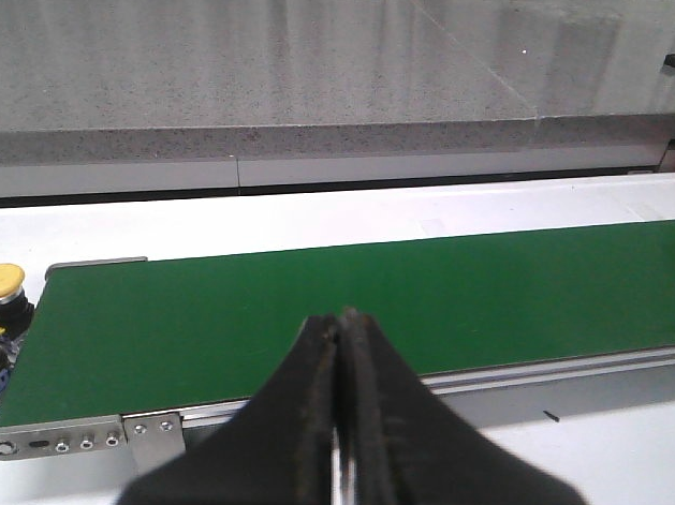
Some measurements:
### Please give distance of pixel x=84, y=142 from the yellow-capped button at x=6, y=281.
Just about 8.6 in.

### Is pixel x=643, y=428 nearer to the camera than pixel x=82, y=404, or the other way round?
Pixel x=82, y=404, I think.

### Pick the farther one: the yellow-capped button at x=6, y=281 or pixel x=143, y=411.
Probably the yellow-capped button at x=6, y=281.

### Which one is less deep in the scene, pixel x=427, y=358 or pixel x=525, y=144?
Pixel x=427, y=358, it seems.

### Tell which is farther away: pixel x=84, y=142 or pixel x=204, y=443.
Pixel x=84, y=142 is farther.

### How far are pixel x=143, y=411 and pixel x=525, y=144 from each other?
21.4 in or so.

